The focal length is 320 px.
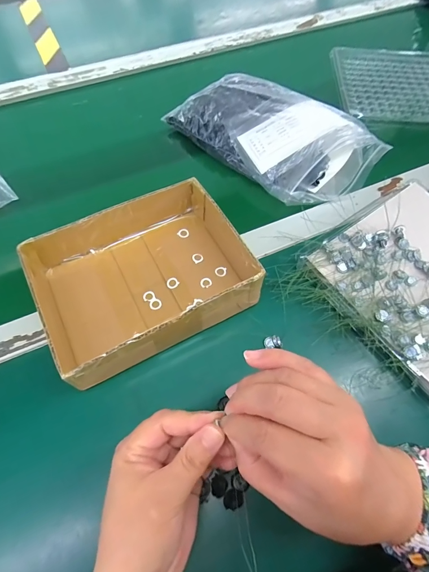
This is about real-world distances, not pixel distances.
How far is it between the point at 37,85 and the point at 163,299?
0.489m

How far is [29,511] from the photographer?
27.0 cm

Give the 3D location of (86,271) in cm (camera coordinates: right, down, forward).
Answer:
(-14.9, -1.7, 37.2)

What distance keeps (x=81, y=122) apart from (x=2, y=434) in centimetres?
46.0

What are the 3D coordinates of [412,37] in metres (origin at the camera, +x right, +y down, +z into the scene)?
(0.495, -0.622, 0.799)

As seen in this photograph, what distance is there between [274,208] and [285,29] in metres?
0.461

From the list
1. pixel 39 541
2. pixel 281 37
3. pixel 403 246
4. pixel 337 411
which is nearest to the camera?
pixel 337 411

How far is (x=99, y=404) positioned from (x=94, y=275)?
0.471 ft

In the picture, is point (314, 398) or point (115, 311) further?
point (115, 311)

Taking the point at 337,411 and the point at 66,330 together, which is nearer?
the point at 337,411

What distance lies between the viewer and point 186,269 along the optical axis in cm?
37.4

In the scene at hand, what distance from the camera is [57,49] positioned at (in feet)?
2.042

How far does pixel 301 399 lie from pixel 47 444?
0.823ft

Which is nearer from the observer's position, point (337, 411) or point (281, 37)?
point (337, 411)

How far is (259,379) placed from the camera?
0.640 feet

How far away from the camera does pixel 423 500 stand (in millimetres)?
197

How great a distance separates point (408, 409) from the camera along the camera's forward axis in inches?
12.29

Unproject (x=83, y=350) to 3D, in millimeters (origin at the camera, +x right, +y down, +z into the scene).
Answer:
(-134, 66, 326)

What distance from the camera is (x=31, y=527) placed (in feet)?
0.869

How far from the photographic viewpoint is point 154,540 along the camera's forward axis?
0.595ft

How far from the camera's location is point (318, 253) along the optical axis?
0.366 m

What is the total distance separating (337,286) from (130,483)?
269 millimetres

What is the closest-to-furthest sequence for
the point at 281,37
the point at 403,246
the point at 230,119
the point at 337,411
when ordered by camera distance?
the point at 337,411 < the point at 403,246 < the point at 230,119 < the point at 281,37
